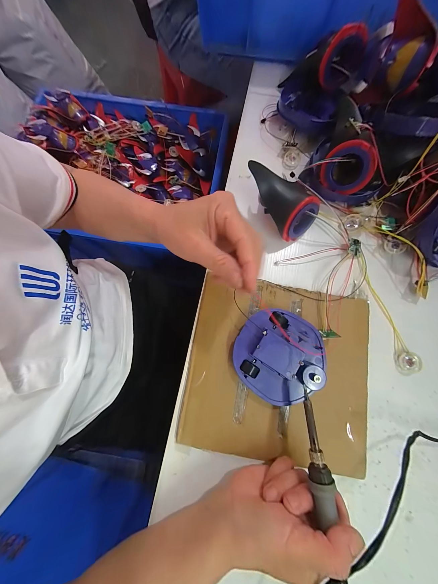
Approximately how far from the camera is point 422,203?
0.244m

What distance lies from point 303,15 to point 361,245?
0.408 metres

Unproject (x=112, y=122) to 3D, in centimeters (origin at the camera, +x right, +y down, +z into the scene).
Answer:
(-29.0, -46.1, 52.2)

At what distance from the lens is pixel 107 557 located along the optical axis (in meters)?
0.206

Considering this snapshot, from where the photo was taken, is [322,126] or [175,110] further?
[175,110]

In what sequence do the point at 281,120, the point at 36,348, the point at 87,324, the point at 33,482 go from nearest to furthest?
1. the point at 36,348
2. the point at 87,324
3. the point at 281,120
4. the point at 33,482

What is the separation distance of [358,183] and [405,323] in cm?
20.3

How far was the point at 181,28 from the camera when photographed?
0.578m

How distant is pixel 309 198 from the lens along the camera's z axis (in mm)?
235

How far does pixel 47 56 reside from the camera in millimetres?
954

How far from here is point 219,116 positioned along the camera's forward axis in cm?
52.0

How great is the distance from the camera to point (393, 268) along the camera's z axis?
0.278 metres

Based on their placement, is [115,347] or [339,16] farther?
[339,16]

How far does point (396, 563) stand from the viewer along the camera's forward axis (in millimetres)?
209

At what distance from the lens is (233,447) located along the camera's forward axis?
0.232 metres

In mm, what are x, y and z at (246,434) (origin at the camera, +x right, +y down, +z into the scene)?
(34, 173, 232)

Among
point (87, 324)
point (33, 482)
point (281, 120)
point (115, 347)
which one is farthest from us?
point (33, 482)

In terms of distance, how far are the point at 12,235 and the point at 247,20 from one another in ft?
1.706

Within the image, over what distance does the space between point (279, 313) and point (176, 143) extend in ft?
1.741

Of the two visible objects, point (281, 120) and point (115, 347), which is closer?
point (115, 347)

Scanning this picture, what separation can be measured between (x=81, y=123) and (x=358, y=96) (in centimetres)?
63.0

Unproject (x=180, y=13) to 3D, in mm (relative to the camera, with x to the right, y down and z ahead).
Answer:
(-117, -840, 578)
